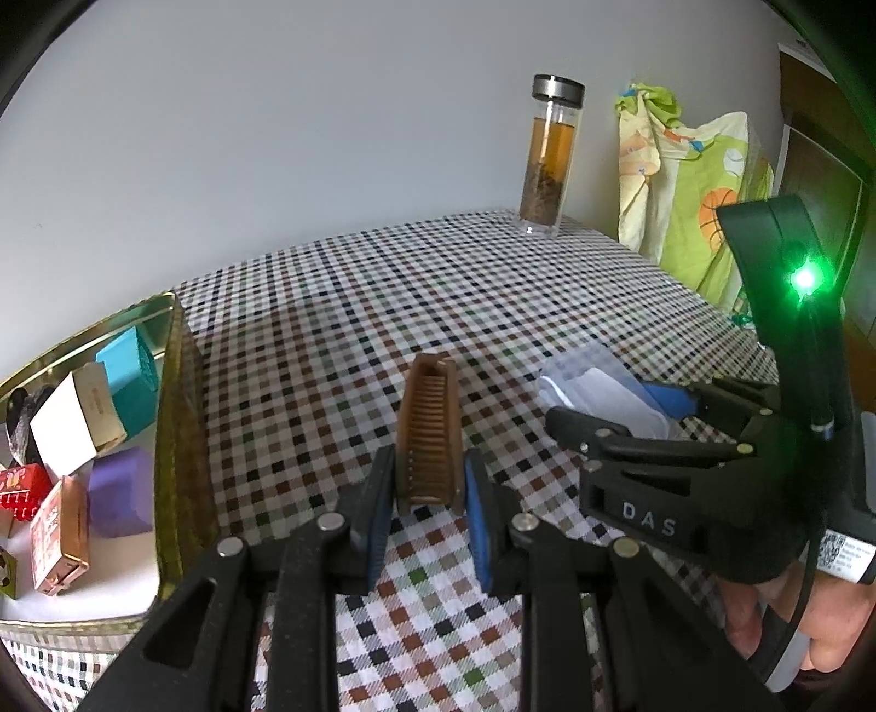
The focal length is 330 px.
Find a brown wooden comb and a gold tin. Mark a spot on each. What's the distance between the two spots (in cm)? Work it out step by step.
Brown wooden comb: pixel (430, 432), depth ~ 12.5 cm
Gold tin: pixel (181, 438), depth ~ 11.0 cm
Difference across the image ~ 10.4 cm
Depth difference = 12.5 - 11.0 = 1.5 cm
Straight-line distance = sqrt(difference across the image**2 + depth difference**2) = sqrt(10.4**2 + 1.5**2) = 10.5 cm
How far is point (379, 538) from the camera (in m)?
0.083
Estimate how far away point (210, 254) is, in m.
0.273
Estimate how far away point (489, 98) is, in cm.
30.7
